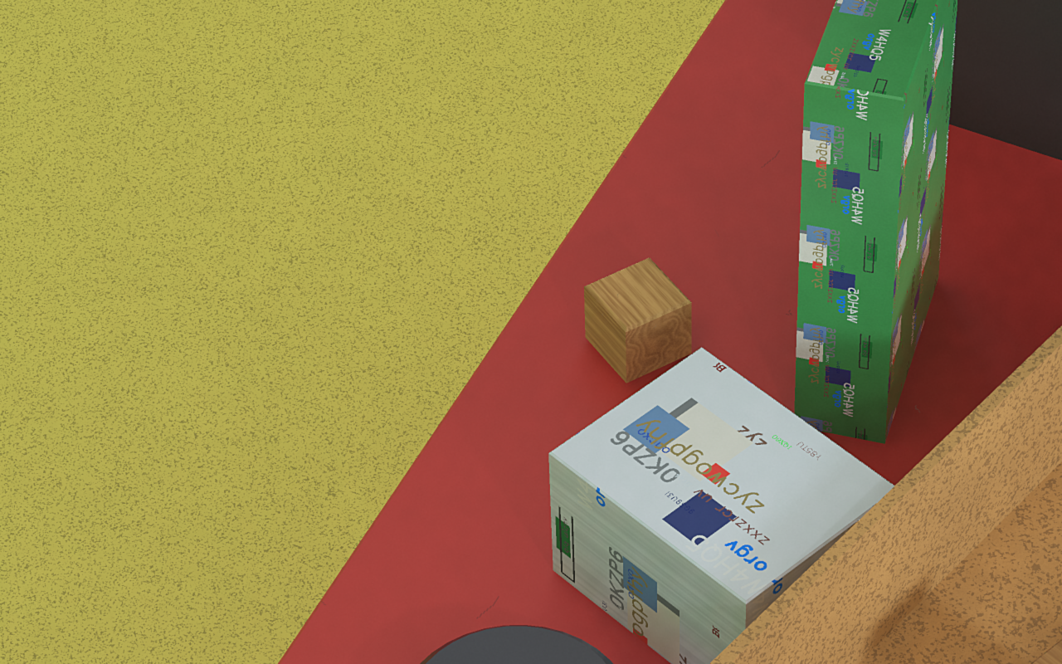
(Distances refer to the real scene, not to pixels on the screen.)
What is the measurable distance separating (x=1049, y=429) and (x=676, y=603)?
0.171 m

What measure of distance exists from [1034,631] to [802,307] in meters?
0.151

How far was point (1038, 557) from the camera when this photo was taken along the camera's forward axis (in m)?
1.366

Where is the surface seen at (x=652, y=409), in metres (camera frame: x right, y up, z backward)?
(0.045, -0.029, -1.339)

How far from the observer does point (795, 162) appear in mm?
1534

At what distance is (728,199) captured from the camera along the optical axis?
1.518m

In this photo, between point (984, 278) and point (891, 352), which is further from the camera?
point (984, 278)

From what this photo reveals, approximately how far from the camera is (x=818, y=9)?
160.5 centimetres

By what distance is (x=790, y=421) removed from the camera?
4.373 ft

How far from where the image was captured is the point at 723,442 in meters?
1.326

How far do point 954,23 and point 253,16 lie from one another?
1.269 metres

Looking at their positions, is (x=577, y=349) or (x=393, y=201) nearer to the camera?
(x=577, y=349)

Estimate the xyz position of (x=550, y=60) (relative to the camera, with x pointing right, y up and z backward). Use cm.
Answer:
(1.4, 19.2, -254.7)

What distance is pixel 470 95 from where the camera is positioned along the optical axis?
8.274 feet

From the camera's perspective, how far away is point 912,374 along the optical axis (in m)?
1.441

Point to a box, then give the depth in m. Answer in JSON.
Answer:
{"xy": [699, 507], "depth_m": 1.303}

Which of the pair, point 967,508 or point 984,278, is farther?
point 984,278

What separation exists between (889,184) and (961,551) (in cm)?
14.7
